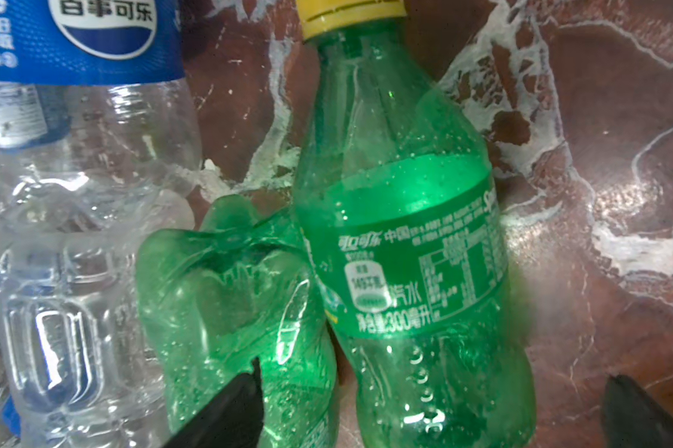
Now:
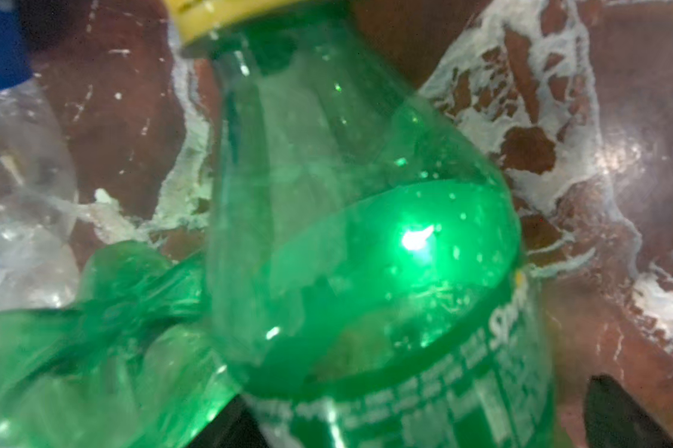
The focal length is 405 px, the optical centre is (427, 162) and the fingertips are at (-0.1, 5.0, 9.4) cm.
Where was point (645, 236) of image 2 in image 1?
[597, 192]
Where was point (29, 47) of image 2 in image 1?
[183, 57]
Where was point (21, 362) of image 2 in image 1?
[181, 260]
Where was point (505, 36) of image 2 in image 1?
[493, 49]
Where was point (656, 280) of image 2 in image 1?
[608, 227]
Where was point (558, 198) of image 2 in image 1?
[533, 163]
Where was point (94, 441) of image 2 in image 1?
[229, 317]
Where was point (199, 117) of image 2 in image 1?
[284, 106]
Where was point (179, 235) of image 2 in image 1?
[261, 194]
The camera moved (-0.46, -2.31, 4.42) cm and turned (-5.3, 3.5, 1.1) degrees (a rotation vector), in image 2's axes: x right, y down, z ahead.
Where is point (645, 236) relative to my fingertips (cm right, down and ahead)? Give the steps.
In image 1: (597, 192)
Lens distortion: small
Corrected for the turn = (597, 192) rotated by (5.3, -3.5, -1.1) degrees = (568, 151)
Disparity in y = 151 - 236 = -85 px
Pixels from centre = 151 - 162 = -11 px
Depth = (focal length * move down - pixels from centre * move ahead) / disparity = (405 * (-2.31) - (-11) * 4.42) / (-85) = (-935.55 - (-48.62)) / (-85) = -886.93 / (-85) = 10.4 cm
Right of the camera = (x - centre x) * depth / focal length = (645 - 427) * 10.4 / 405 = 5.6 cm
Down from the camera = (y - centre y) * depth / focal length = (236 - 162) * 10.4 / 405 = 1.9 cm
Offset = (right, down, depth) - fingertips = (5.6, 1.9, 10.4) - (-0.1, 5.0, 9.4) = (5.7, -3.1, 1.0) cm
If I closed now, would that point be between the fingertips? no
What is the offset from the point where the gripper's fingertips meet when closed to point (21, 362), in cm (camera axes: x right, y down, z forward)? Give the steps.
In image 1: (181, 260)
Lens distortion: small
Corrected for the turn = (181, 260) rotated by (5.3, -3.5, -1.1) degrees = (153, 229)
Disparity in y = 229 - 362 = -133 px
Pixels from centre = 229 - 162 = 67 px
Depth = (focal length * move down - pixels from centre * move ahead) / disparity = (405 * (-2.31) - 67 * 4.42) / (-133) = (-935.55 - 296.14) / (-133) = -1231.69 / (-133) = 9.3 cm
Right of the camera ≈ -9.4 cm
Down from the camera ≈ 4.3 cm
Offset = (right, down, depth) - fingertips = (-9.4, 4.3, 9.3) - (-0.1, 5.0, 9.4) = (-9.3, -0.7, -0.1) cm
If I closed now, would that point be between the fingertips? no
